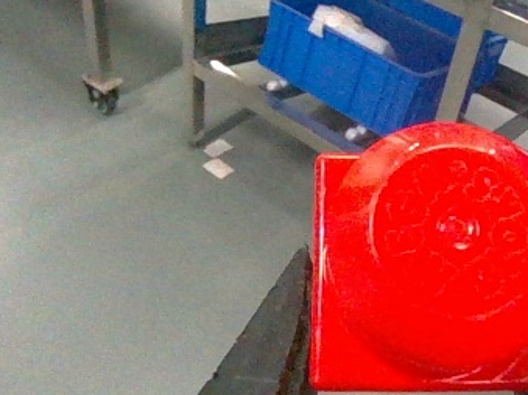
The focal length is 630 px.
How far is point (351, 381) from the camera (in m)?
0.079
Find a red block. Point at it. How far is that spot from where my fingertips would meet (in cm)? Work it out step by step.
Where the fingertips would meet: pixel (409, 270), depth ≈ 10.1 cm
Red block: pixel (443, 255), depth ≈ 7.1 cm
Forward = object depth − fingertip depth = 7.1 − 10.1 = -3.0 cm
Right of the fingertips ≈ 0.1 cm
Down from the fingertips ≈ -0.8 cm
Straight-line distance = √(forward² + right² + down²) = √((-3.0)² + 0.1² + (-0.8)²) = 3.1 cm
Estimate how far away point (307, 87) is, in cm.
141.7
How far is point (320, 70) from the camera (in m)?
1.378
